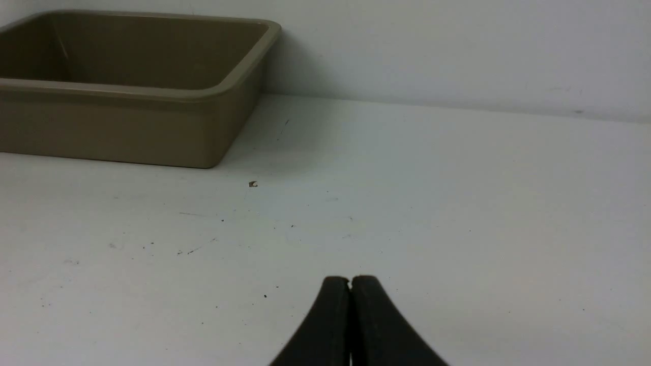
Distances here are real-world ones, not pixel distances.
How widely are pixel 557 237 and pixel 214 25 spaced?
42.7 cm

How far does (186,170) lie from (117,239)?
0.346ft

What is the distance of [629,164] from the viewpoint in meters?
0.466

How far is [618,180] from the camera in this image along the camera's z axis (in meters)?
0.443

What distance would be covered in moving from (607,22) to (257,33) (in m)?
0.385

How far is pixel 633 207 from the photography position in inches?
16.03

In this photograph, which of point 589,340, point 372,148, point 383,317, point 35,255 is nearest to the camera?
point 383,317

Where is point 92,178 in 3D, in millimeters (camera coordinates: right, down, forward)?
(-230, -12, 438)

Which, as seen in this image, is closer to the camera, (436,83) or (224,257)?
(224,257)

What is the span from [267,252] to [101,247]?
0.422 feet

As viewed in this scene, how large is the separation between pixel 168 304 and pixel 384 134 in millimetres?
297

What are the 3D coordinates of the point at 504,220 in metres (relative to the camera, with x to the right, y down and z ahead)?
(0.143, 0.025, 0.391)

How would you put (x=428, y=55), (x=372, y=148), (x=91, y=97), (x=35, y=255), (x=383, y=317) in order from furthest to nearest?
(x=428, y=55), (x=372, y=148), (x=91, y=97), (x=35, y=255), (x=383, y=317)

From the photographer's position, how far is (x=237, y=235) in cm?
37.2

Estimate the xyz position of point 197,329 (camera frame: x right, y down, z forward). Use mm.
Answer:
(-88, 89, 297)

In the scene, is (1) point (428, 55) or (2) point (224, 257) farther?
(1) point (428, 55)

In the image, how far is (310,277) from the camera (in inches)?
13.17

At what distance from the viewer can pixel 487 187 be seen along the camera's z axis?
431 mm

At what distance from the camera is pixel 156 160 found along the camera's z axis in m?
0.446

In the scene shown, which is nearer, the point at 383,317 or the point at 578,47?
the point at 383,317

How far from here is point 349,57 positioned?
0.563 m

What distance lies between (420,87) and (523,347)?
14.29 inches

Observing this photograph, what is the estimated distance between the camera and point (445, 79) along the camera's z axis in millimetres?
561
